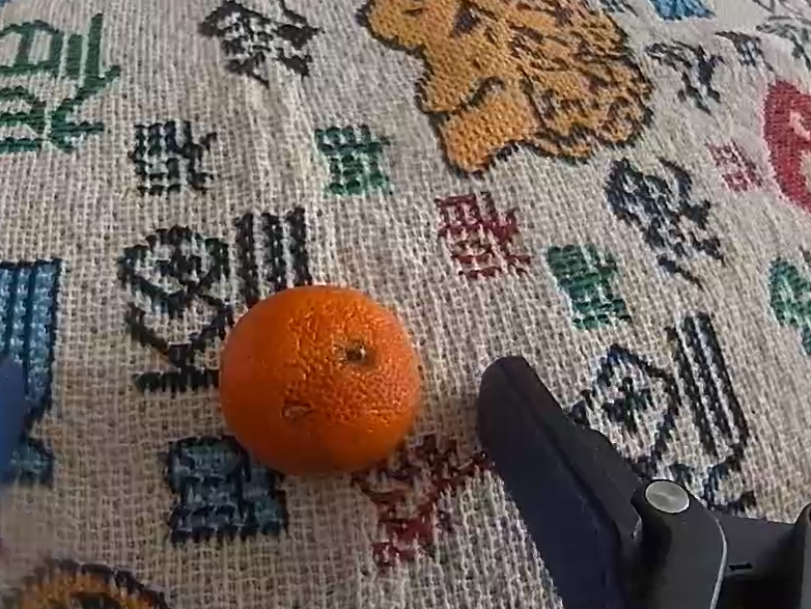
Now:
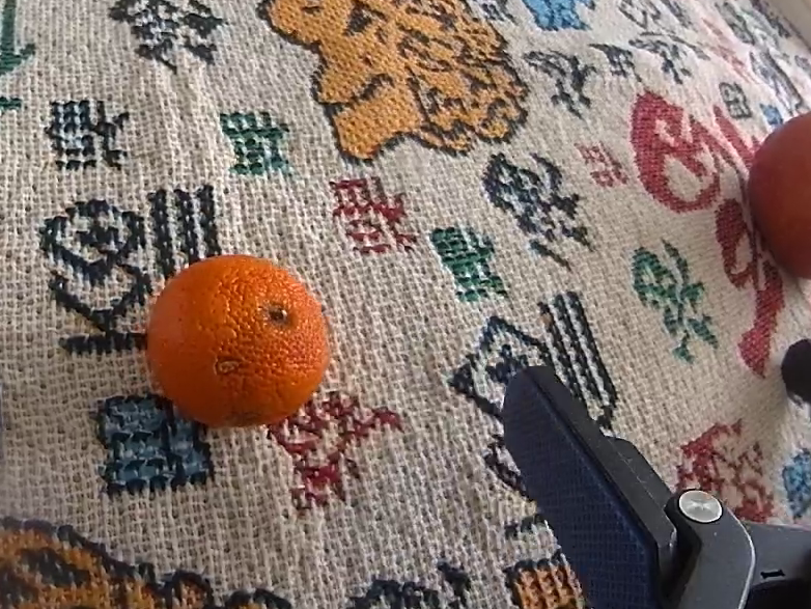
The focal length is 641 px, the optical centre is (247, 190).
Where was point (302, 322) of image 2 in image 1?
[384, 361]
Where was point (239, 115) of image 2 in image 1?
[335, 130]
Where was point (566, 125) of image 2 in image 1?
[695, 123]
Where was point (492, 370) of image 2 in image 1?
[609, 408]
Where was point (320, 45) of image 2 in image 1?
[425, 49]
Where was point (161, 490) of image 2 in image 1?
[229, 539]
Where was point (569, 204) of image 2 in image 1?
[700, 213]
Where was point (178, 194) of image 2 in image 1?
[267, 218]
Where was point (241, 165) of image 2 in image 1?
[337, 184]
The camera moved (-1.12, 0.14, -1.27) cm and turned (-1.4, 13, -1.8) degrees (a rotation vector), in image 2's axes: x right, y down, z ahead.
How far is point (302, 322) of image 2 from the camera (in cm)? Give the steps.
Match in image 1: (384, 361)
Lens distortion: small
With the camera's turn undone = (384, 361) rotated by (1.4, -13, 1.8) degrees = (231, 343)
Shift in x = 231 - 302 = -71 px
Pixels from centre = 231 - 247 = -16 px
Depth = (focal length * move right - pixels from centre * move ahead) / shift = (641 * (-1.12) - (-16) * (-1.27)) / (-71) = (-717.92 - 20.32) / (-71) = -738.24 / (-71) = 10.4 cm
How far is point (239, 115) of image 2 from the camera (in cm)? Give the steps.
Match in image 1: (335, 130)
Lens distortion: small
With the camera's turn undone = (335, 130) rotated by (1.4, -13, 1.8) degrees = (191, 115)
Shift in x = 191 - 239 = -48 px
Pixels from centre = 191 - 247 = -56 px
Depth = (focal length * move right - pixels from centre * move ahead) / shift = (641 * (-1.12) - (-56) * (-1.27)) / (-48) = (-717.92 - 71.12) / (-48) = -789.04 / (-48) = 16.4 cm
